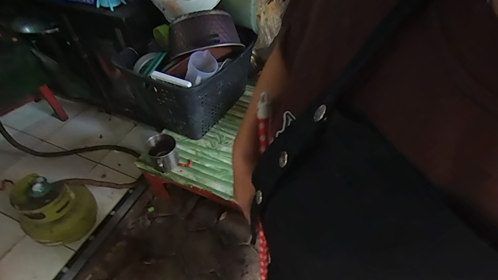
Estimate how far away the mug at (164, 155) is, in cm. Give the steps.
Edges: (162, 133), (162, 172)
True size ≈ 16.1 cm
Size in the image = 172 - 133 = 39 px
Focal length ≈ 260 px
Depth = focal length * true size / size in the image = 260 * 16.1 / 39 = 107.3 cm
